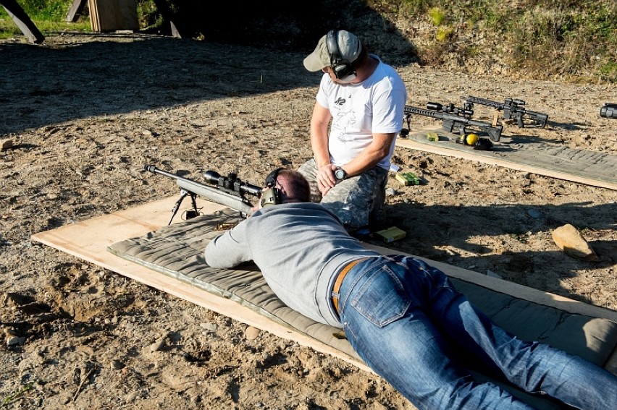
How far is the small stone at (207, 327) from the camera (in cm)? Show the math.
Edge pixels: (199, 324), (216, 328)
Physical size ≈ 10.5 cm
Apparent size = sqrt((216 - 199)^2 + (328 - 324)^2) = 17 px
Focal length ≈ 580 px
Depth = focal length * physical size / apparent size = 580 * 10.5 / 17 = 358.2 cm
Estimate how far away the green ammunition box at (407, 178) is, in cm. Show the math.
Edge pixels: (395, 178), (420, 179)
Physical size ≈ 26.2 cm
Apparent size = sqrt((420 - 395)^2 + (179 - 178)^2) = 25 px
Depth = focal length * physical size / apparent size = 580 * 26.2 / 25 = 607.8 cm
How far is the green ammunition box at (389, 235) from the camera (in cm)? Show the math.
Edge pixels: (375, 232), (406, 234)
Physical size ≈ 25.5 cm
Apparent size = sqrt((406 - 375)^2 + (234 - 232)^2) = 31 px
Depth = focal length * physical size / apparent size = 580 * 25.5 / 31 = 477.1 cm
